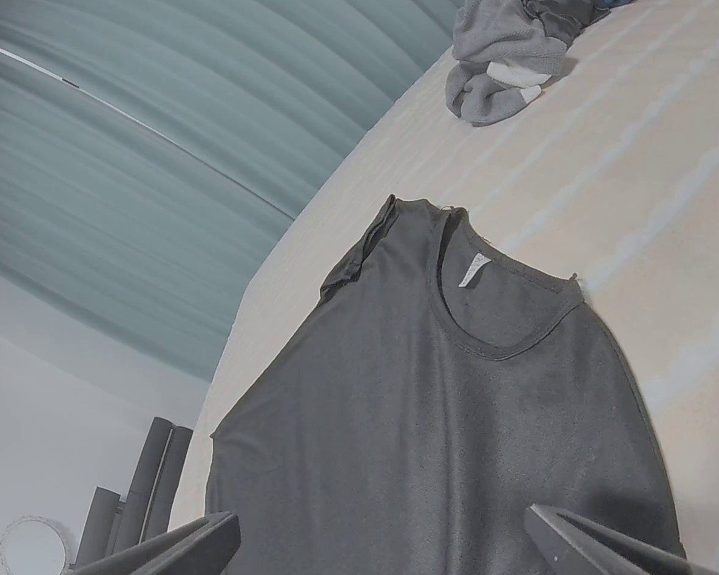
How far does the spot at pixel [465, 316] lie from the point of view of this shot? In millimeters, please. 231 mm
Tell me the distance between the camera and the spot at pixel [460, 184]. In millimeters, please. 355 mm
Measure how far the spot at pixel [465, 316] and the spot at pixel [199, 489] are from each other. In millimeters, please. 686 mm
How far is the spot at pixel [460, 184] away from the spot at pixel [165, 449]? In millimeters, please. 2468 mm
